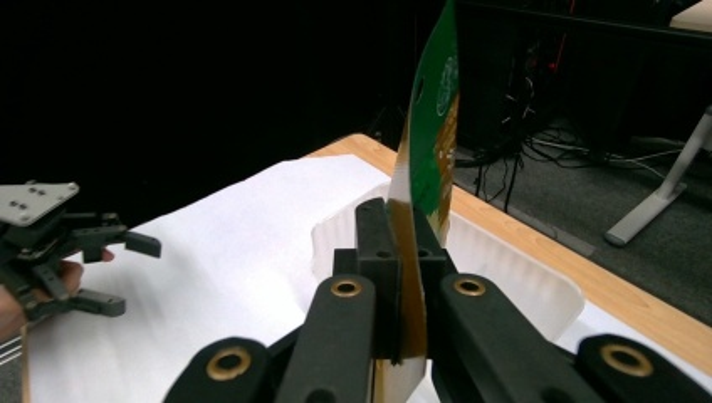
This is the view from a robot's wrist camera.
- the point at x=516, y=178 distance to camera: 1.6 m
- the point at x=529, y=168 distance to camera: 1.7 m
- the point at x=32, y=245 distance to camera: 0.3 m
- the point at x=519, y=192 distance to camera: 1.6 m
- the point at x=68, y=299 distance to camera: 0.3 m
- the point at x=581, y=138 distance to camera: 1.7 m
